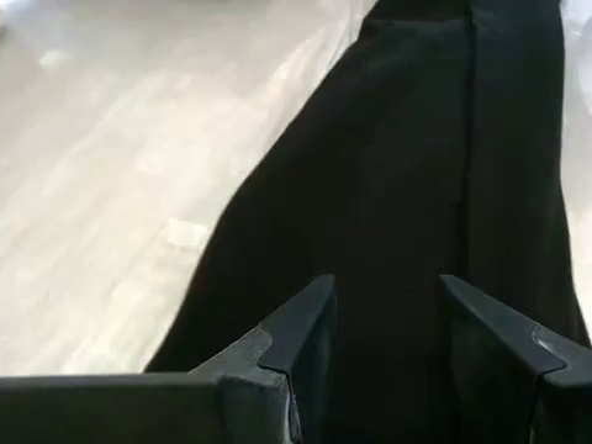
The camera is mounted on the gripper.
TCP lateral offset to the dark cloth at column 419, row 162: 27 millimetres to the right
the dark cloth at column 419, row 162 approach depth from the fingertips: 113 millimetres
